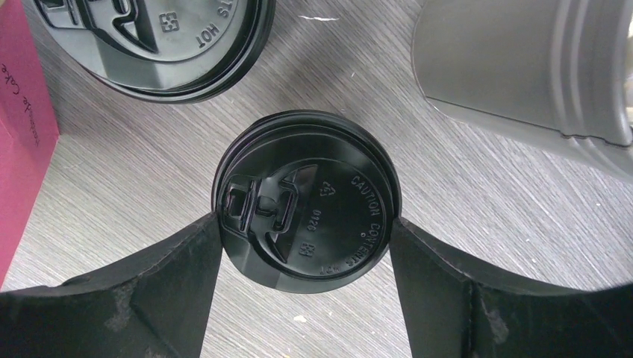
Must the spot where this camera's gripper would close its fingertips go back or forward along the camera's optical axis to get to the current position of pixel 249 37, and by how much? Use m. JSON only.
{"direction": "back", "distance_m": 0.025}

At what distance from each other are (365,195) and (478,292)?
0.242ft

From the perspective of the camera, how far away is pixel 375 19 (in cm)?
20.9

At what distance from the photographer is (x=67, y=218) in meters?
0.255

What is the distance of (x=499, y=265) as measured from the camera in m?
0.270

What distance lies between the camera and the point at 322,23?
0.689ft

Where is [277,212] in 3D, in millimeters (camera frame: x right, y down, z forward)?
(-15, 13, 141)

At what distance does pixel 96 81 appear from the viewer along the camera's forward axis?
0.727ft

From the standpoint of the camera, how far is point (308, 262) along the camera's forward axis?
0.149 meters

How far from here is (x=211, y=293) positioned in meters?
0.131

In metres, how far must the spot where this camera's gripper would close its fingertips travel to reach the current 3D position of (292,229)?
0.008

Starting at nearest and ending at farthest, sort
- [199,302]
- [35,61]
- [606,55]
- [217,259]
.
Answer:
[606,55]
[199,302]
[217,259]
[35,61]

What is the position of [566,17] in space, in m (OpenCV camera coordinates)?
(0.067, -0.044, 0.085)

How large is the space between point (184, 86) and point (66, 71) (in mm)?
155

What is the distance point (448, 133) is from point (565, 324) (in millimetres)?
202

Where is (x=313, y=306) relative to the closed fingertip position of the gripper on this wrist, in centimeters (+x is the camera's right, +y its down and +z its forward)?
(0.3, 9.1, 13.4)

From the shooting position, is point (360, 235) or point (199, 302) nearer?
point (199, 302)

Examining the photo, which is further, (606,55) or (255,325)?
(255,325)

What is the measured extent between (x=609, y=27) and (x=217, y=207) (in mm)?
137

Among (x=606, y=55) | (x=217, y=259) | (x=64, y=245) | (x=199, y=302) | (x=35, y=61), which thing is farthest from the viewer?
(x=64, y=245)

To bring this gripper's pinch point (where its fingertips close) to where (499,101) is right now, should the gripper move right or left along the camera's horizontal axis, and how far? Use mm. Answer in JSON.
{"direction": "right", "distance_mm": 75}

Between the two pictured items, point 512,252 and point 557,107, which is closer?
point 557,107

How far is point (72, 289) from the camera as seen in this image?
0.066 meters

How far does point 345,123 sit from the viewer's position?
0.454 ft

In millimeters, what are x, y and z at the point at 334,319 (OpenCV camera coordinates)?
(20, 122, 288)

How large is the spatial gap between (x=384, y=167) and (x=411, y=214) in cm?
12.6

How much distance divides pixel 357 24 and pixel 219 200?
5.87 inches
